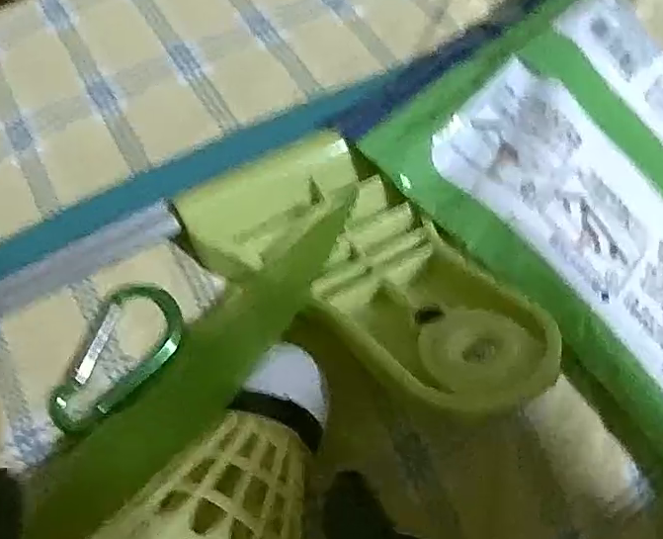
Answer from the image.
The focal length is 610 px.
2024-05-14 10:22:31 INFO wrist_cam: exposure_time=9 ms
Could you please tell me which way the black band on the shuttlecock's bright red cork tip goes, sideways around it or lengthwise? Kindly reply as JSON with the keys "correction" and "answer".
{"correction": "The shuttlecock's tip is white, not bright red.", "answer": "The black band goes sideways around it."}
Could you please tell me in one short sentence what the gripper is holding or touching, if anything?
No grasp is plain to see, though a pointed green strip that may be a gripper finger overlaps a yellow-green plastic piece.
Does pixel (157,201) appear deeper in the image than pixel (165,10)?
No.
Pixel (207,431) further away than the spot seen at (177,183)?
No.
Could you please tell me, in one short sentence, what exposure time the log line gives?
The logged exposure time is 9 ms.
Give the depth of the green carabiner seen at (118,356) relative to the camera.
About 13.2 cm.
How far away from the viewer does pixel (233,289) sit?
About 14.3 cm.
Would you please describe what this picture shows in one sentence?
A shuttlecock, a green carabiner, a yellow-green plastic piece and a green and white package lie on a yellow and blue checked cloth, with a pointed green strip in front of them.
